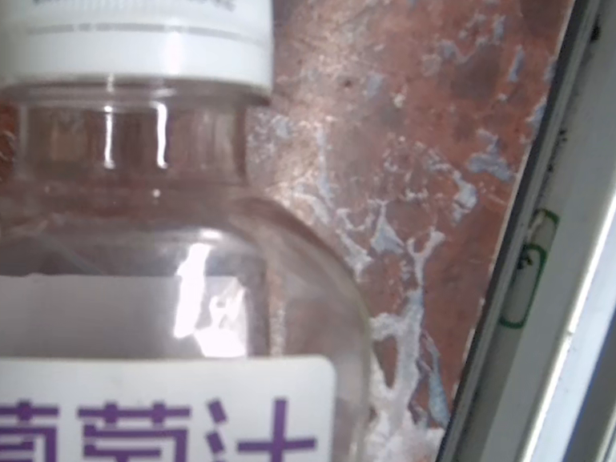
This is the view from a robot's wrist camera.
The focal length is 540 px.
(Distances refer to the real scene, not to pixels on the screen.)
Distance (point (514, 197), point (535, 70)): 24 mm
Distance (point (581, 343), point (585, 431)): 19 mm
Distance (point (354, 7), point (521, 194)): 54 mm
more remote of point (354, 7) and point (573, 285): point (573, 285)
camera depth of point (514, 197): 131 mm
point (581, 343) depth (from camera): 141 mm
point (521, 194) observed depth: 138 mm
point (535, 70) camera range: 129 mm
